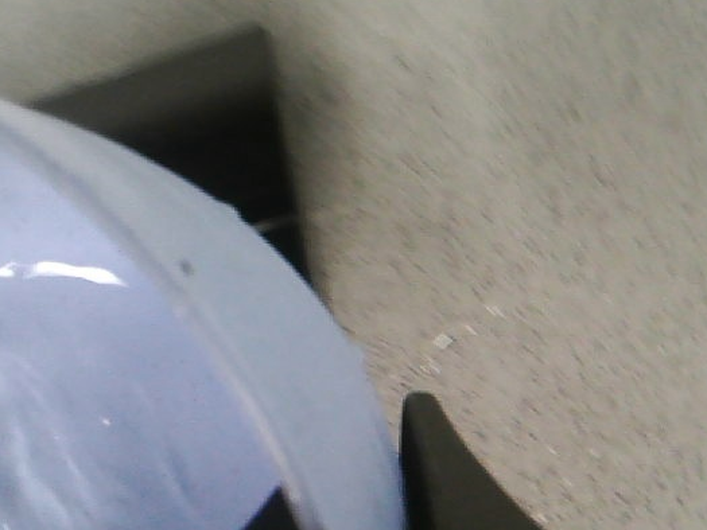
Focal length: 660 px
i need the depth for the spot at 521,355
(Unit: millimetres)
309 mm

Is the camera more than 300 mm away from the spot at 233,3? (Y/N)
Y

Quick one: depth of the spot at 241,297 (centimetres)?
8.7 cm

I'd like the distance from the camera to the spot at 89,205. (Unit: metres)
0.086 m

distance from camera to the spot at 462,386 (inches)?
12.4 in

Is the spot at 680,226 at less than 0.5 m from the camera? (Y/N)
Y

